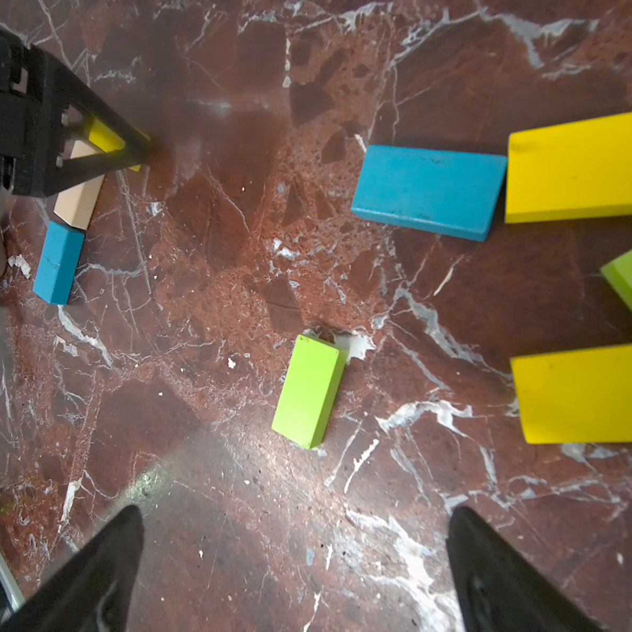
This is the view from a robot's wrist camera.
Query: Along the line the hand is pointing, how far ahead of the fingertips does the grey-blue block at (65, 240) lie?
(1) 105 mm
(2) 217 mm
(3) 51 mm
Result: 2
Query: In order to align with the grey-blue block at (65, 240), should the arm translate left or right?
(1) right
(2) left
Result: 2
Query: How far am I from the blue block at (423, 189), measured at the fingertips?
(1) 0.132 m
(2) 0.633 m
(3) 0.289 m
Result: 1
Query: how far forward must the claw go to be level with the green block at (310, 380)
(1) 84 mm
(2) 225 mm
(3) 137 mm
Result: 1
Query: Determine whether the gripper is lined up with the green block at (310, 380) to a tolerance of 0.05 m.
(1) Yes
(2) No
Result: 1
